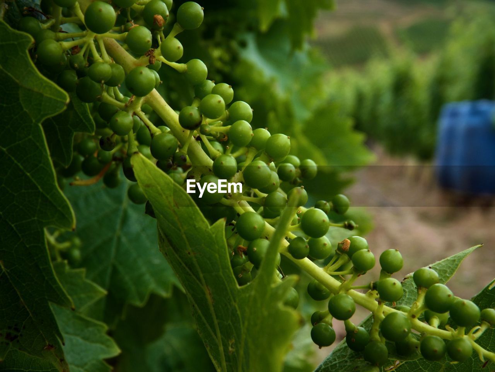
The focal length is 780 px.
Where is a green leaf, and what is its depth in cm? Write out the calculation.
Pixel: (118, 248)
Endpoints: (94, 184), (139, 305)
Apparent size = √((139 - 94)² + (305 - 184)²) = 129 px
True size ≈ 3.8 cm
Depth = focal length × true size / apparent size = 780 × 3.8 / 129 = 23.0 cm
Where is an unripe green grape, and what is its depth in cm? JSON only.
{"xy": [395, 327], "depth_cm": 12.0}
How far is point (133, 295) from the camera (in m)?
0.23
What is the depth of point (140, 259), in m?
0.23
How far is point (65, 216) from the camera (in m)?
0.13
